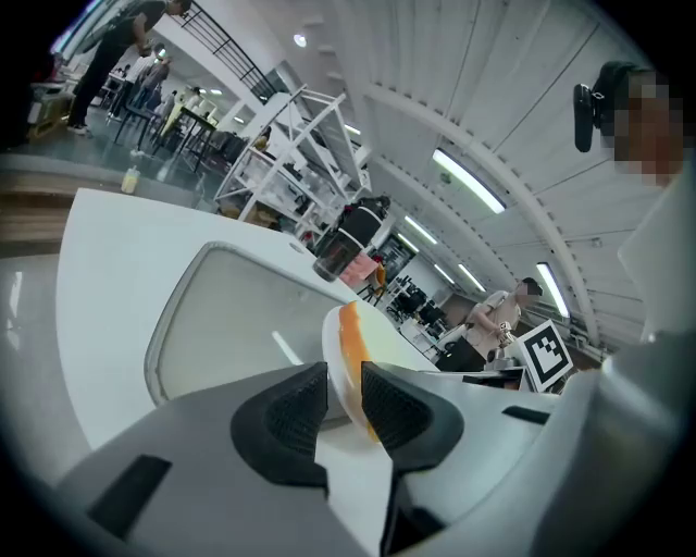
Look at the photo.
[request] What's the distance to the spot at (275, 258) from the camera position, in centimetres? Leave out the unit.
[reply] 34.4
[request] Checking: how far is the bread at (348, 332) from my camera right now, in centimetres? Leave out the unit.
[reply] 12.8
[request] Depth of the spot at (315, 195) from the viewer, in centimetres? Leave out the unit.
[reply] 225.4
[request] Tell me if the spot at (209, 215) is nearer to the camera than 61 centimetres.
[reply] yes
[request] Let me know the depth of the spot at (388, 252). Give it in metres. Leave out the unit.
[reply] 4.588
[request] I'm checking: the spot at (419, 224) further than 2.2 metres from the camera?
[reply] yes
